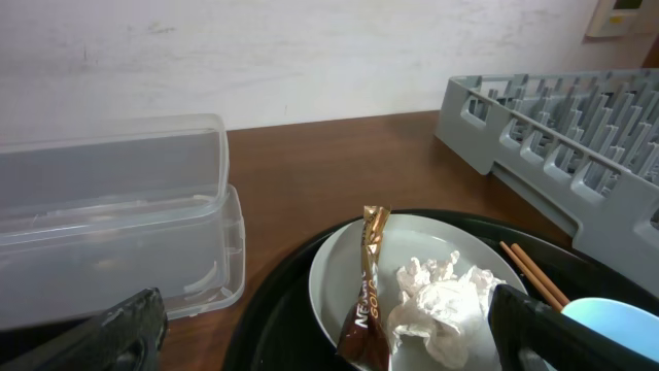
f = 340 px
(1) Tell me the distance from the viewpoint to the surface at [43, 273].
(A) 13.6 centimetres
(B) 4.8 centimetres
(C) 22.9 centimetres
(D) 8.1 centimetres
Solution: C
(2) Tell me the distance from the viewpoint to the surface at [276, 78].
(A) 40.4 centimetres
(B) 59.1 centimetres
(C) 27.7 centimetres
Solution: B
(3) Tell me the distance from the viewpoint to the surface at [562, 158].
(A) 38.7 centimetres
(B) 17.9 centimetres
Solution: A
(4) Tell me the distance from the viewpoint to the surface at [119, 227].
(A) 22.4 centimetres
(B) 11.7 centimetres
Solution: A
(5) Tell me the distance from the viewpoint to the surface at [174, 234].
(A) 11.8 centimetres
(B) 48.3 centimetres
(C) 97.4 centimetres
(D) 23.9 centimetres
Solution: D
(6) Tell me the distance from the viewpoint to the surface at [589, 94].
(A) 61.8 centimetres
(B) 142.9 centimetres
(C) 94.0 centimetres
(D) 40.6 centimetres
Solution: A
